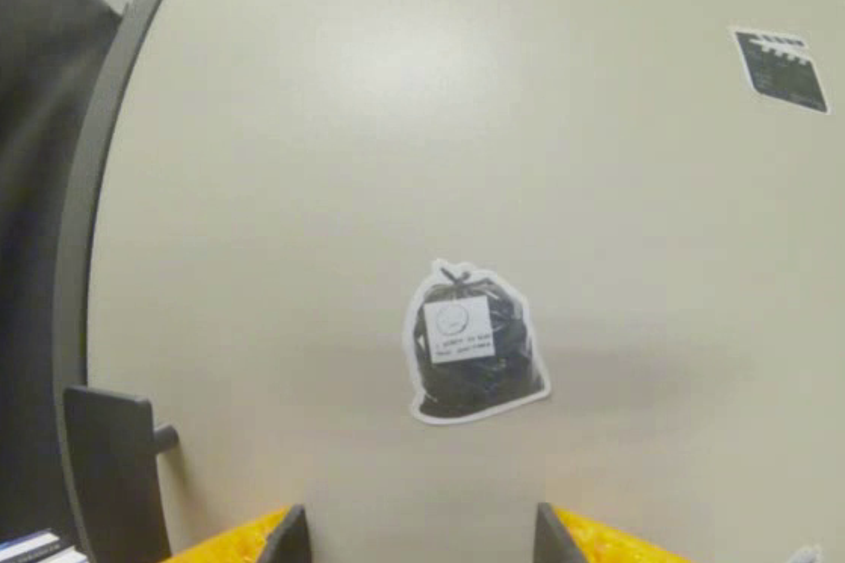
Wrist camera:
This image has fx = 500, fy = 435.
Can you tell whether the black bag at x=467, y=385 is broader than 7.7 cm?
nope
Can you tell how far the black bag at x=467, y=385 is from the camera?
13.2 cm
